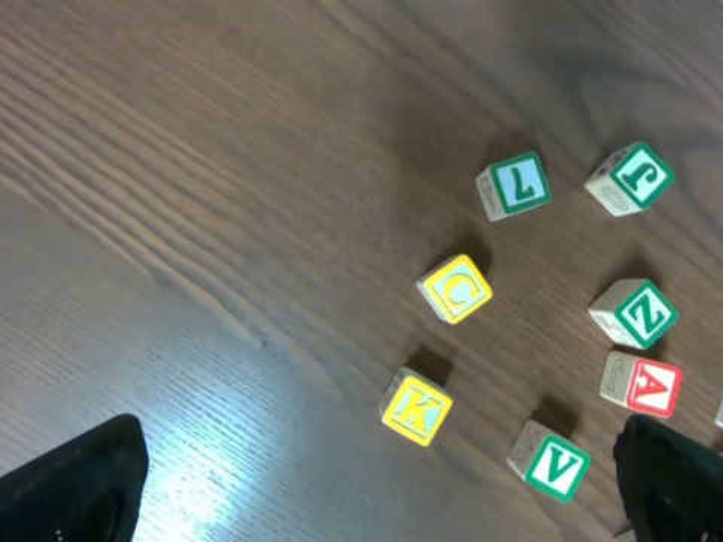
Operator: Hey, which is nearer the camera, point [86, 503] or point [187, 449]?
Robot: Point [86, 503]
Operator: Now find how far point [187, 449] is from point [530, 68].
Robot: 320mm
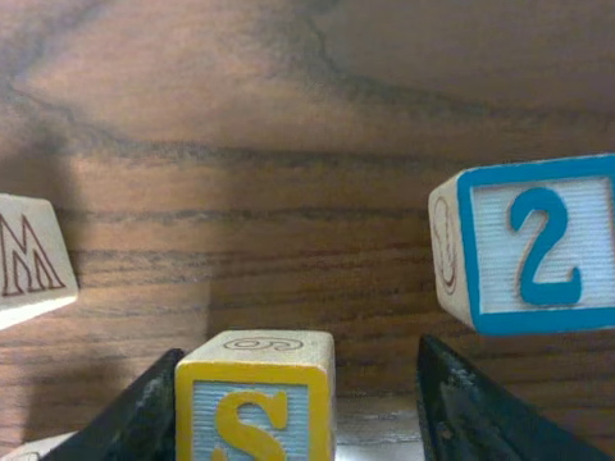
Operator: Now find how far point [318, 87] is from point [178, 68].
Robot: 40mm
